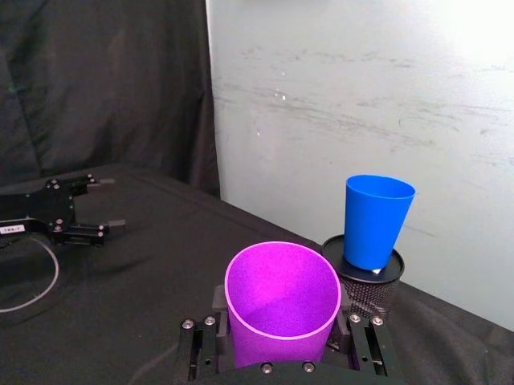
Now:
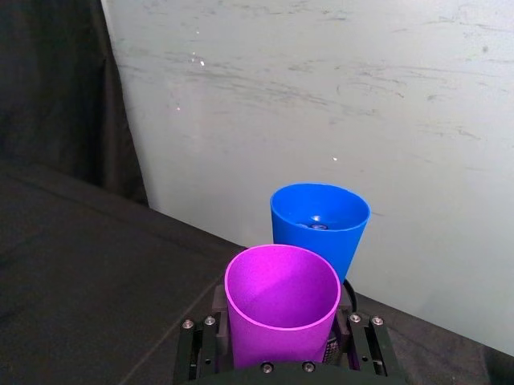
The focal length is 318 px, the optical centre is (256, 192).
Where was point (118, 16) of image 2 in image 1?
[219, 59]
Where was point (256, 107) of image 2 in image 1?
[326, 135]
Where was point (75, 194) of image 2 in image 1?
[178, 191]
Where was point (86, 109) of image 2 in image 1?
[185, 130]
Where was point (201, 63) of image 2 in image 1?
[283, 98]
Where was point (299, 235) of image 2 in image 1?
[365, 199]
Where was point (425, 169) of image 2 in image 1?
[477, 195]
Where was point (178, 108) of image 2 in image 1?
[258, 133]
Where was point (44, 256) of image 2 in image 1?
[161, 229]
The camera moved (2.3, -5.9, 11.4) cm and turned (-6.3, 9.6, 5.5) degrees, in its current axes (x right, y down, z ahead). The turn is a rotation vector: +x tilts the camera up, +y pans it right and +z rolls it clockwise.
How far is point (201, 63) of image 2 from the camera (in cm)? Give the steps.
Same point in image 1: (283, 98)
Lens distortion: small
Corrected for the turn = (283, 98) rotated by (6.3, -9.6, -5.5) degrees = (218, 59)
Shift in x = 218 - 201 = 17 px
Pixels from centre = 218 - 256 = -38 px
Depth = (focal length * move right - pixels from centre * move ahead) / shift = (318 * 2.3 - (-38) * 11.4) / 17 = (731.4 - (-433.2)) / 17 = 1164.6 / 17 = 68.5 cm
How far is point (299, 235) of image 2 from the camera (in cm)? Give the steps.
Same point in image 1: (365, 199)
Lens distortion: small
Corrected for the turn = (365, 199) rotated by (6.3, -9.6, -5.5) degrees = (307, 157)
Shift in y = 157 - 235 = -78 px
Pixels from centre = 157 - 192 = -35 px
Depth = (focal length * move down - pixels from centre * move ahead) / shift = (318 * (-5.9) - (-35) * 11.4) / (-78) = (-1876.2 - (-399)) / (-78) = -1477.2 / (-78) = 18.9 cm
